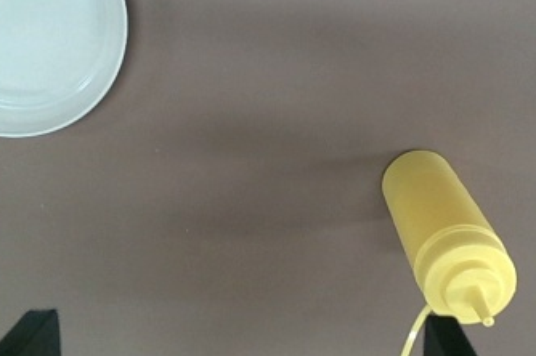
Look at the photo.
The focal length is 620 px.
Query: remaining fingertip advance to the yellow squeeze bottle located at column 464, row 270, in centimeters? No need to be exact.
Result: 22 centimeters
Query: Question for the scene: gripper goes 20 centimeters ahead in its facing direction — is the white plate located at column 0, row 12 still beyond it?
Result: yes
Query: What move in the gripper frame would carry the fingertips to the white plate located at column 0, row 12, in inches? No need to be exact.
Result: left: 9 inches, up: 4 inches and forward: 14 inches
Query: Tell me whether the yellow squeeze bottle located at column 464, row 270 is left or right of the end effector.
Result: right
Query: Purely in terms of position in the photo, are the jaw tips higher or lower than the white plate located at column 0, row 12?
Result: lower
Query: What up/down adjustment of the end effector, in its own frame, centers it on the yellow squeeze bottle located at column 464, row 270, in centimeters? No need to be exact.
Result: down: 7 centimeters
